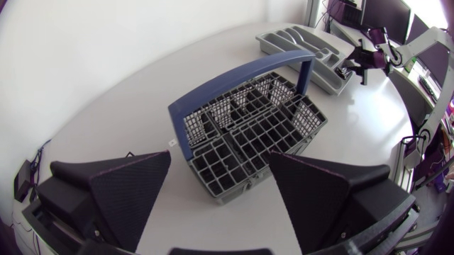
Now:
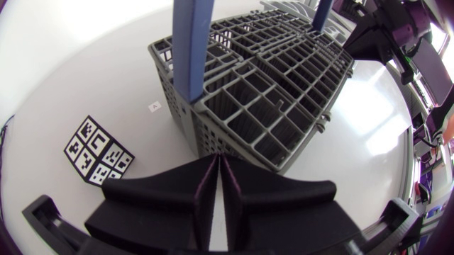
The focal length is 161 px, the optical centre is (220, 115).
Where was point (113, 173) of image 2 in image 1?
hidden
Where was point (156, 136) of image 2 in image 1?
[174, 163]
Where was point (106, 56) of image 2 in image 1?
[132, 98]
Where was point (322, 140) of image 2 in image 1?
hidden
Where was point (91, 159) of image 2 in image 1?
hidden
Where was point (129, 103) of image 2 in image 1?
[155, 140]
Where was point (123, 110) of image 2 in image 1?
[150, 144]
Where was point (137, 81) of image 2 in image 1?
[159, 122]
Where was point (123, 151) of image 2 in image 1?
hidden
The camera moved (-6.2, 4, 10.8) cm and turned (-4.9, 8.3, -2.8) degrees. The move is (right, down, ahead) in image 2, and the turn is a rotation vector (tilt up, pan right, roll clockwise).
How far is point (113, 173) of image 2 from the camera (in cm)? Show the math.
Match in image 1: hidden, so can't triangulate
Depth by eye ≈ 15.2 cm
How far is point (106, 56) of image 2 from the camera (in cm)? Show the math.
Match in image 1: (132, 98)
Lens distortion: too large to triangulate
Depth by eye ≈ 30.6 cm
